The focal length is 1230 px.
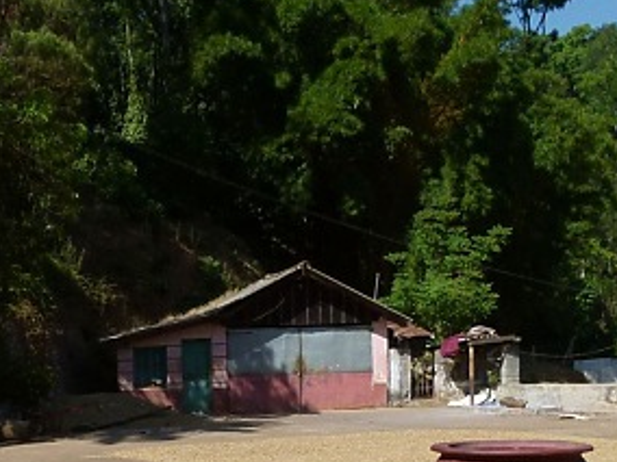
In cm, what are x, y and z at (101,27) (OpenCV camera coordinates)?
(-576, -565, 3394)

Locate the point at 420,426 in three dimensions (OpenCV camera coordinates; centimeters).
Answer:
(210, 371, 2339)

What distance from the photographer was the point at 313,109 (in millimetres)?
34109

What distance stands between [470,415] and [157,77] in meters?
16.3

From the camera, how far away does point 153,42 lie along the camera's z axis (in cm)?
3826

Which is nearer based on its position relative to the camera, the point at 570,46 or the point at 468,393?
the point at 468,393

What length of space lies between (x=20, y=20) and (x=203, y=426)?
9741mm

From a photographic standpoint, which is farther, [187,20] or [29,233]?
[187,20]

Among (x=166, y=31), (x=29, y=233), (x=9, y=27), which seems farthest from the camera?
(x=166, y=31)

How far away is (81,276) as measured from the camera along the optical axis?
3257cm

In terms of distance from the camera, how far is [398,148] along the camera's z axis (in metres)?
36.3

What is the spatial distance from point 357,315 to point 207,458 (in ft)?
46.8

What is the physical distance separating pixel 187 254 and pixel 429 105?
8241 millimetres

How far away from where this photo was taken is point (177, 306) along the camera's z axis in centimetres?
3417

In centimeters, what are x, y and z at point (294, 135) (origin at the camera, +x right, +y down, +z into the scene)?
(-43, -267, 3477)

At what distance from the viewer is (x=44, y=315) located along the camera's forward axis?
97.2 feet

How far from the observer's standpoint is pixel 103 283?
1296 inches

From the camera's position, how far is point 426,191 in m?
35.8

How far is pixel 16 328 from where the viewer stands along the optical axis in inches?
1090

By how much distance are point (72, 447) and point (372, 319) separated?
13.0 meters

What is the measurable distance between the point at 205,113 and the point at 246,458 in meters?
21.8

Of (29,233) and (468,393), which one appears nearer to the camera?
(29,233)

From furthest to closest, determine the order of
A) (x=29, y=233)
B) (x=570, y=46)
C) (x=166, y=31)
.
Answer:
(x=570, y=46)
(x=166, y=31)
(x=29, y=233)
